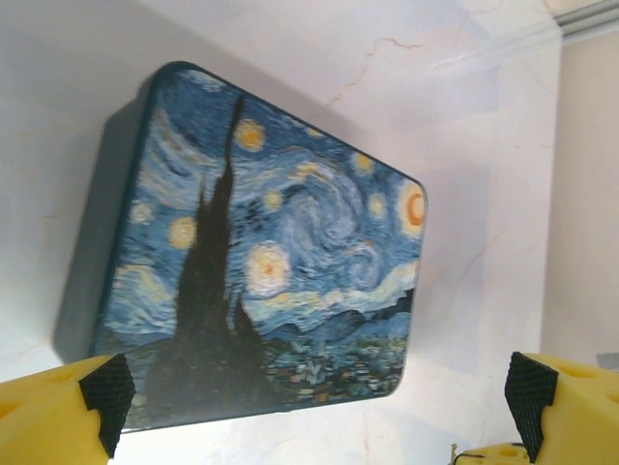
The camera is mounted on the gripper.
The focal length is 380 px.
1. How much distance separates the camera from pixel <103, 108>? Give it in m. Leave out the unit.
0.183
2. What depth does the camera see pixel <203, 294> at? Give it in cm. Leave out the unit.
14.0
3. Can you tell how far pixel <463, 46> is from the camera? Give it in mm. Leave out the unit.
418
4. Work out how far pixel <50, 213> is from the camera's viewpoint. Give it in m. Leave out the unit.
0.170
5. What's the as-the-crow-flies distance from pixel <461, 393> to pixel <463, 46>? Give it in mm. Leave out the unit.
394
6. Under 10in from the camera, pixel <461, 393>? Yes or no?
No.
